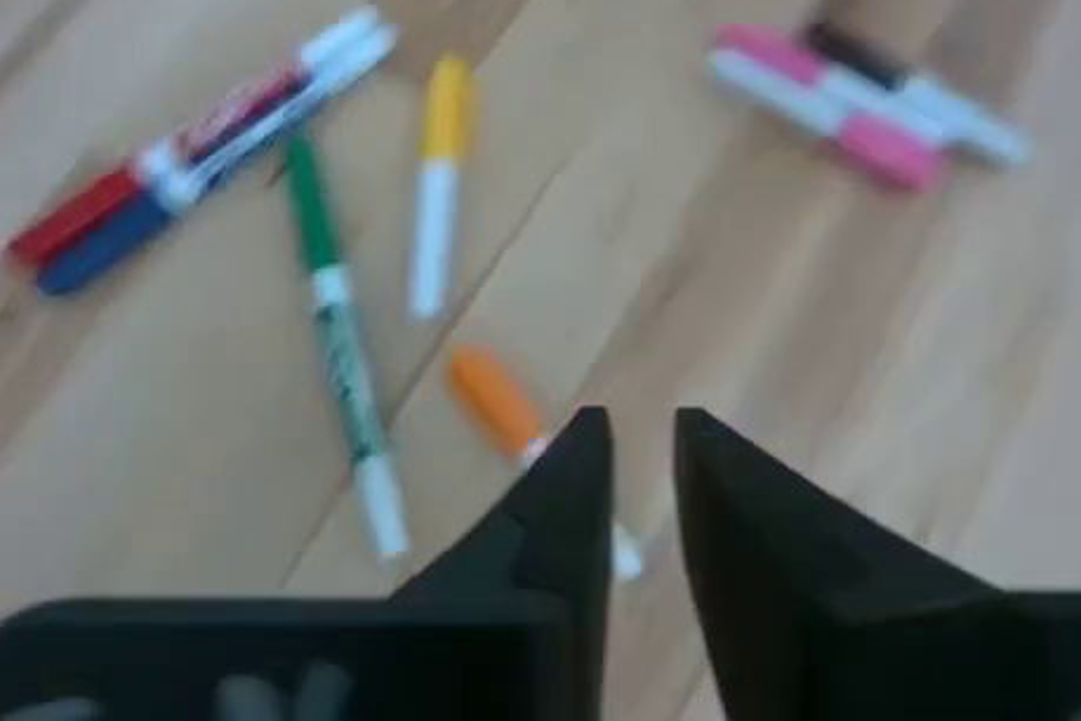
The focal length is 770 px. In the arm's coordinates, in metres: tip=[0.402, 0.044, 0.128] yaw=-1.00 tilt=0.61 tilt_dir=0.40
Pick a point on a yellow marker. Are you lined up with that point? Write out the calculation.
Yellow marker: pixel (448, 111)
Where the gripper would land if lowered vertically: (552, 459)
Gap right in the image: about -0.035 m
Gap up in the image: about 0.110 m
Image right, in the arm's axes = (cos(yaw), sin(yaw)) = (cos(-1.00), sin(-1.00)) = (0.540, -0.841)
Image up, in the arm's axes = (-sin(yaw), cos(yaw)) = (0.841, 0.540)
Move = gap right * image right + gap up * image up = -0.035 * (0.540, -0.841) + 0.110 * (0.841, 0.540) = (0.074, 0.089) m
Goal = tip + move = (0.402, 0.044) + (0.074, 0.089) = (0.476, 0.133) m
Distance to move = sqrt(0.074^2 + 0.089^2) = 0.116 m
Lined up (within 0.02 m)? 0.116 >= 0.02, so no
